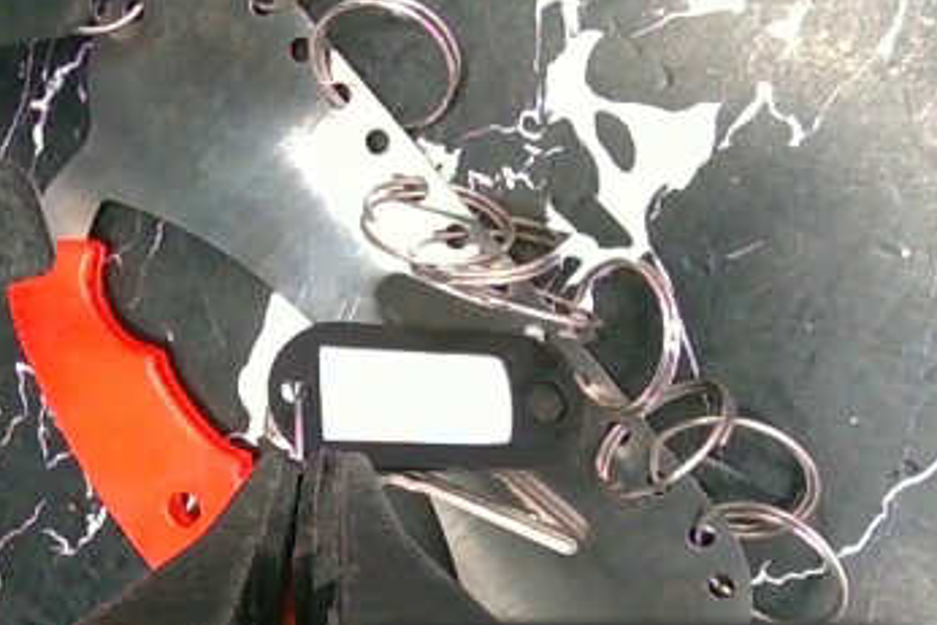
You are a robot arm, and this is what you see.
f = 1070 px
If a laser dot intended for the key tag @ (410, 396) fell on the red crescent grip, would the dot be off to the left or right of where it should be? Left.
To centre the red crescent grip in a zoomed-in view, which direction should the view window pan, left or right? Left.
